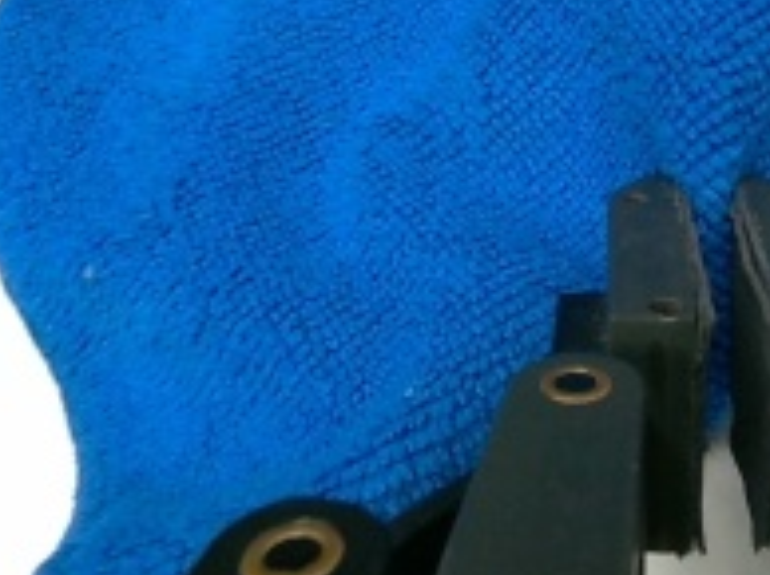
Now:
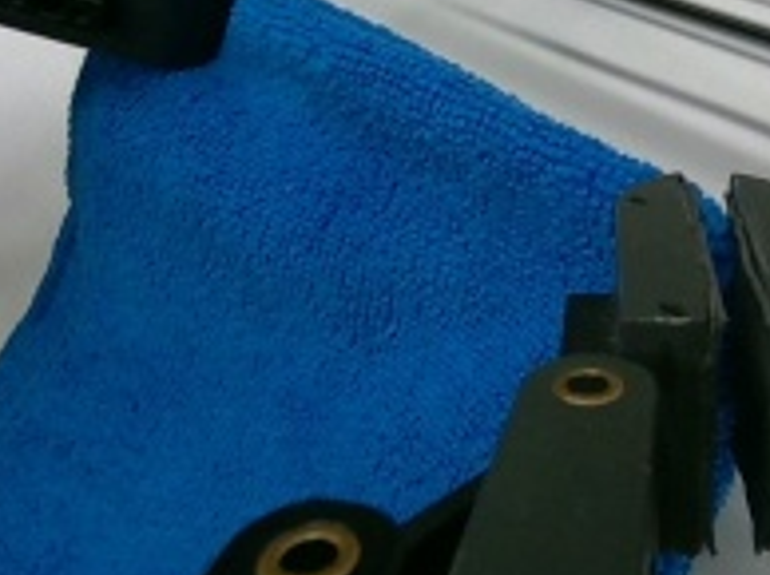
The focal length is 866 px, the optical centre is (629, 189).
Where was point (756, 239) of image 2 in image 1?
on the gripper
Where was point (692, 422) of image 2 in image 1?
on the gripper
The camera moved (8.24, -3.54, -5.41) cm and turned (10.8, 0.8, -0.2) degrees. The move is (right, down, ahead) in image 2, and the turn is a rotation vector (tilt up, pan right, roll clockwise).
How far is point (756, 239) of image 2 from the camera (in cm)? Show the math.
Match in image 1: it moves with the camera, so can't triangulate
Estimated depth ≈ 9.2 cm
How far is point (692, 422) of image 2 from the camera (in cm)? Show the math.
Match in image 1: it moves with the camera, so can't triangulate
Estimated depth ≈ 7.7 cm
